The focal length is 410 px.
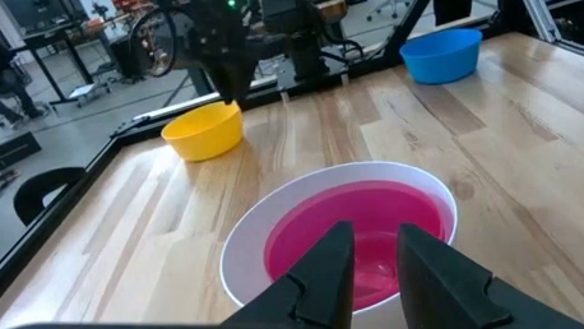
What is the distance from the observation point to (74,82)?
3983 mm

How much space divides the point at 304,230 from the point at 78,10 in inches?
161.95

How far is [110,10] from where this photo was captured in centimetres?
381.6

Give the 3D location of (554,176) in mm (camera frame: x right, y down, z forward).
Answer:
(220, 10, 322)

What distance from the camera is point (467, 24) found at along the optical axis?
70.5cm

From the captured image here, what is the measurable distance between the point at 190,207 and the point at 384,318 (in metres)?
0.321

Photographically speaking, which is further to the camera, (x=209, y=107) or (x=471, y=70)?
(x=209, y=107)

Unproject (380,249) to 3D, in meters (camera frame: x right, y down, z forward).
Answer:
(0.066, 0.063, 0.300)

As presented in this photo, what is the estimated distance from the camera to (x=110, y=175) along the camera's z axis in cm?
66.7

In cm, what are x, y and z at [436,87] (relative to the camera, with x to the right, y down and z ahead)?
(20.4, -10.9, 56.4)

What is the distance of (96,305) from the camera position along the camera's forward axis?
0.379 meters

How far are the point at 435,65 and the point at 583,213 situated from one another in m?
0.330

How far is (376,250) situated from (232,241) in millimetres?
105

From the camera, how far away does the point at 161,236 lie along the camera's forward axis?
0.448 m

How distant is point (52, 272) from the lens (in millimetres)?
457

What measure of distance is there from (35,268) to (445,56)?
55.6cm

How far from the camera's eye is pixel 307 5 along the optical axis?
0.642 m

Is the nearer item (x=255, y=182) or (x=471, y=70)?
(x=255, y=182)

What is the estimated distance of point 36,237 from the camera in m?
0.527

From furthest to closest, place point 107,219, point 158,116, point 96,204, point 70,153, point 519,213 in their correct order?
point 70,153 → point 158,116 → point 96,204 → point 107,219 → point 519,213

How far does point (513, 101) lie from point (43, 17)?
418.5 cm

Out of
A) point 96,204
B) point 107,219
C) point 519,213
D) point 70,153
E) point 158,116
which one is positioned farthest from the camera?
point 70,153

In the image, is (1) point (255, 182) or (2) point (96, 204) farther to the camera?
(2) point (96, 204)
